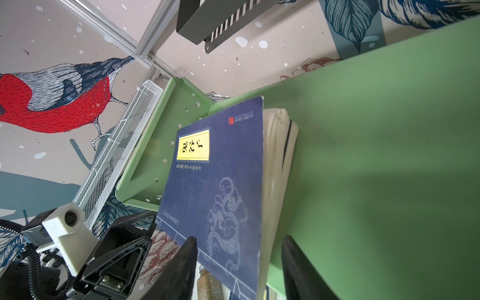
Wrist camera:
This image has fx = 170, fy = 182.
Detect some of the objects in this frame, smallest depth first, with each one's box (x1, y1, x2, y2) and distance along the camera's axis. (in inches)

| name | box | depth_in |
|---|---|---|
| green metal shelf | [117, 17, 480, 300] | 4.2 |
| dark gray metal bracket | [176, 0, 278, 54] | 9.6 |
| white mesh metal panel | [73, 80, 163, 230] | 20.1 |

